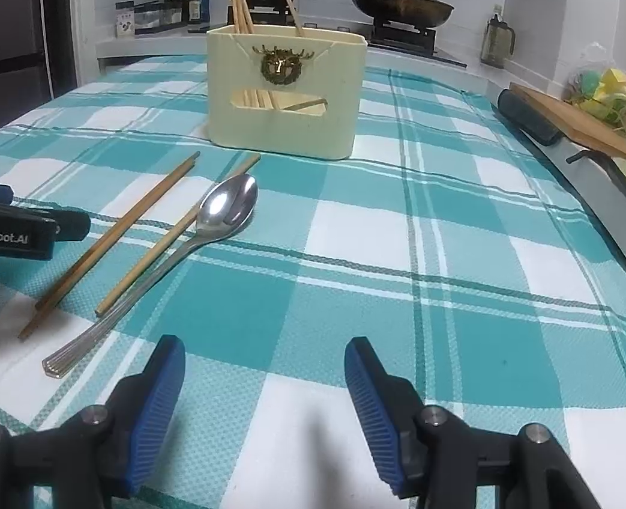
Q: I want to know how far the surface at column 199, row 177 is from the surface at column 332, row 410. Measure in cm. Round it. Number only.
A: 21
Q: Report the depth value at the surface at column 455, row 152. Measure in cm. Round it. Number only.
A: 38
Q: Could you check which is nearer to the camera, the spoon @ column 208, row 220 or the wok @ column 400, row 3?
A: spoon
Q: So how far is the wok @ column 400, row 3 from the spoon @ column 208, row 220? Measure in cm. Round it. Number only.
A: 79
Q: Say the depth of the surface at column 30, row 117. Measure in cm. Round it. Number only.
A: 38
